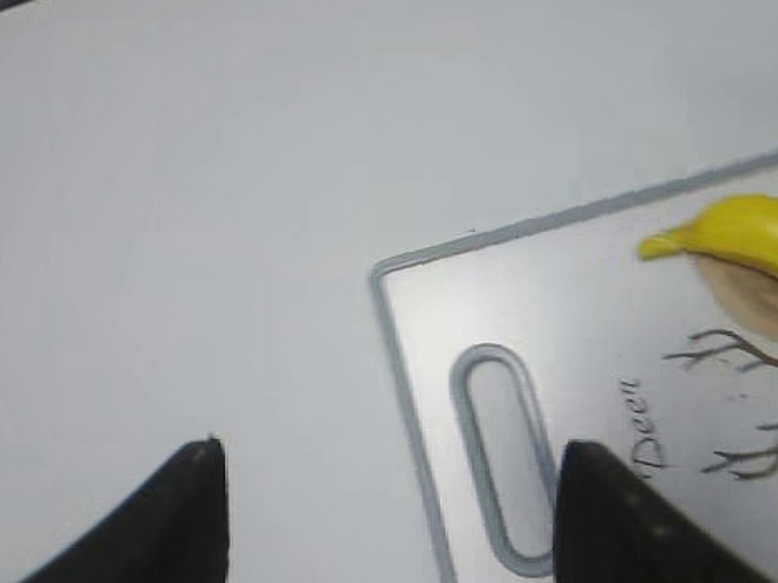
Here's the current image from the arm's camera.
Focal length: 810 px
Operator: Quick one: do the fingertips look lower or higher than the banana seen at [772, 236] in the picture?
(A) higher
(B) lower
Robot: B
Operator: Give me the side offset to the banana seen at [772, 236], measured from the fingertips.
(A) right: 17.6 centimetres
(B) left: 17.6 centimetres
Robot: A
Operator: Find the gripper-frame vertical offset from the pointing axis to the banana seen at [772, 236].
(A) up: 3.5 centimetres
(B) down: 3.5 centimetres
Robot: B
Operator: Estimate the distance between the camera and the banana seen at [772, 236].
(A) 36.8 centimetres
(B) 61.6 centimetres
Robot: A
